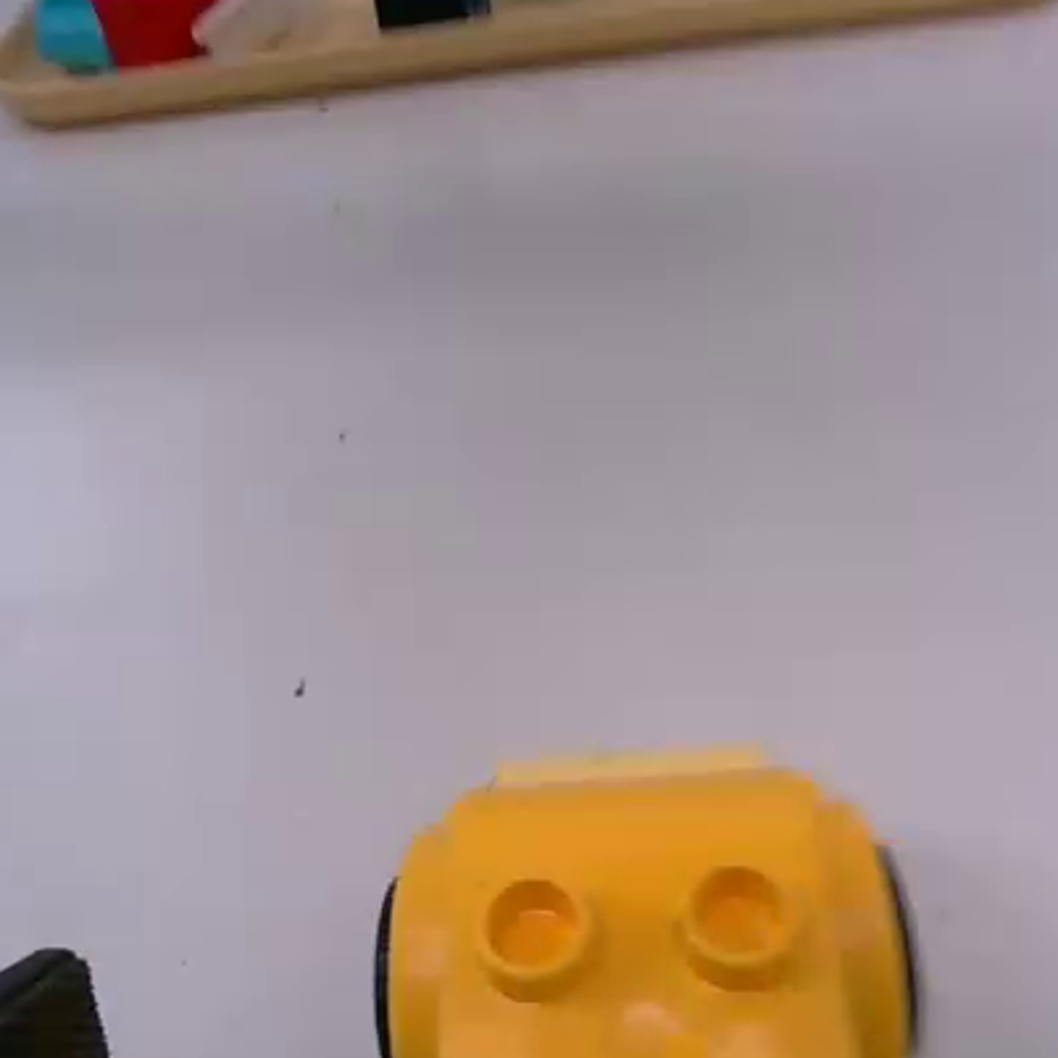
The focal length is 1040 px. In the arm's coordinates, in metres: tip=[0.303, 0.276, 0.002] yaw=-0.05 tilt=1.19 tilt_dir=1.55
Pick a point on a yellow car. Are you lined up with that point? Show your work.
Yellow car: pixel (648, 1051)
Going straight down, the gripper lands at: (592, 1003)
Offset right in the image ≈ 0.005 m
Offset up in the image ≈ -0.009 m
Image right, in the arm's axes = (cos(yaw), sin(yaw)) = (cos(-0.05), sin(-0.05)) = (0.999, -0.050)
Image up, in the arm's axes = (-sin(yaw), cos(yaw)) = (0.050, 0.999)
Move = offset right · image right + offset up · image up = 0.005 · (0.999, -0.050) + (-0.009) · (0.050, 0.999) = (0.005, -0.009) m
Target = tip + move = (0.303, 0.276) + (0.005, -0.009) = (0.308, 0.267) m
Length of the move = √(0.005² + (-0.009)²) = 0.010 m
Lined up (within 0.02 m)? 0.010 < 0.02, so yes
